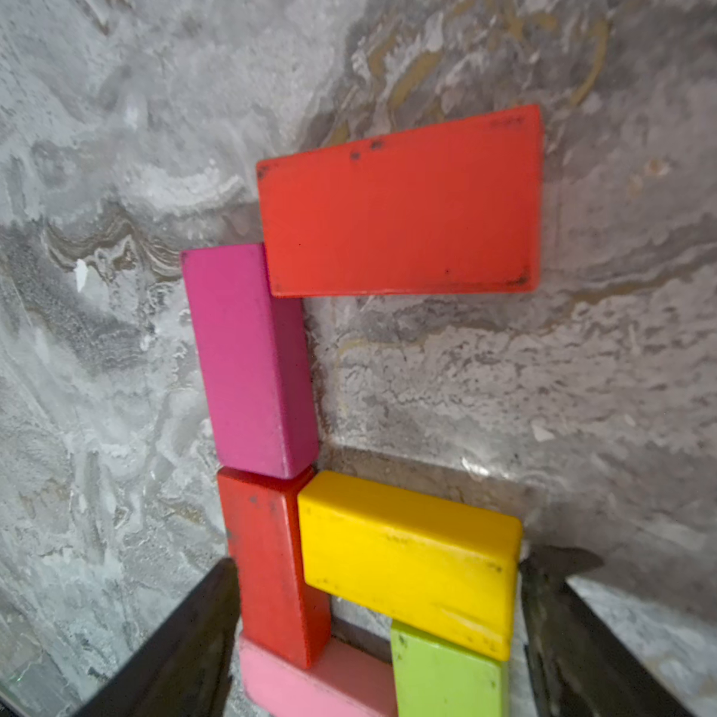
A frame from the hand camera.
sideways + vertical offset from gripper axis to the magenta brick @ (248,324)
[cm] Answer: It's 3.5 centimeters to the left and 4.8 centimeters up.
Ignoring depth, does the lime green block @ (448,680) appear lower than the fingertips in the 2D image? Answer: Yes.
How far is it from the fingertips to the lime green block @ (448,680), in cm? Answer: 3.7 centimeters away.
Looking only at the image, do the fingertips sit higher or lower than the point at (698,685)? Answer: In the image, the fingertips appear higher than the point at (698,685).
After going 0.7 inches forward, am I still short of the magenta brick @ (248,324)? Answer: yes
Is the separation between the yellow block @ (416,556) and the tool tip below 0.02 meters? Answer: yes
